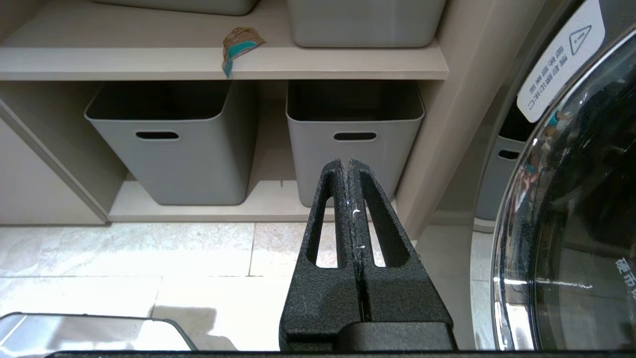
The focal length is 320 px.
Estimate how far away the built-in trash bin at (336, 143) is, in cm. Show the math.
True size ≈ 23.3 cm
Edge pixels: (291, 143), (412, 143)
Size in the image = 412 - 291 = 121 px
Depth = focal length × true size / size in the image = 320 × 23.3 / 121 = 61.6 cm
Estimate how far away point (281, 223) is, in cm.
84.0
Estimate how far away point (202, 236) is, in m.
0.812
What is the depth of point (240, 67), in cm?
49.8
